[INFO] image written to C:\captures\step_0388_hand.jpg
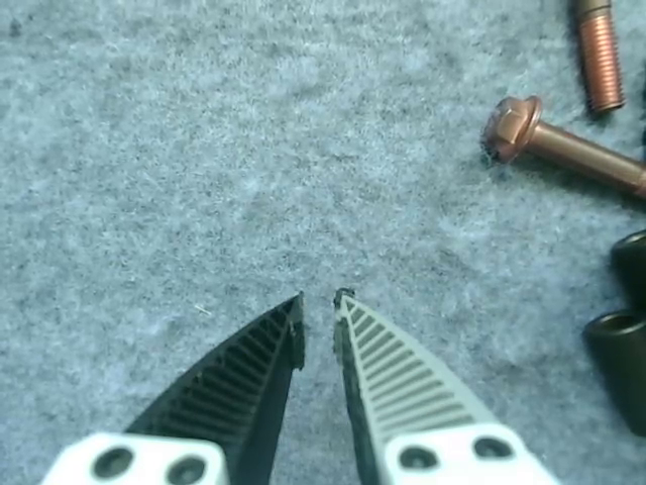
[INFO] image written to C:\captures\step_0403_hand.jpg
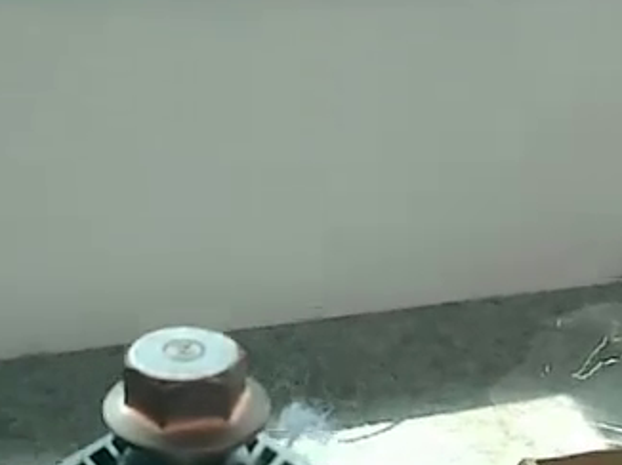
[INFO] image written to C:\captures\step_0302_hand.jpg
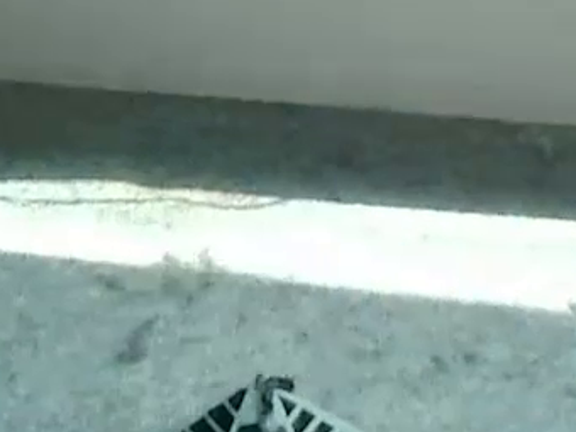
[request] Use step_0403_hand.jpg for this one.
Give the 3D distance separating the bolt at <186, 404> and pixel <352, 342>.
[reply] ~449 mm
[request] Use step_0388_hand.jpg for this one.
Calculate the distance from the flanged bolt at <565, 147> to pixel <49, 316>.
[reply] ~179 mm
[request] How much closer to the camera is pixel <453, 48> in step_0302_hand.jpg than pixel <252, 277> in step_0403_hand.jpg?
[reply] 74 mm
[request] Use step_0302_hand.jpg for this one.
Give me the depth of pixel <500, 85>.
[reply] ~470 mm
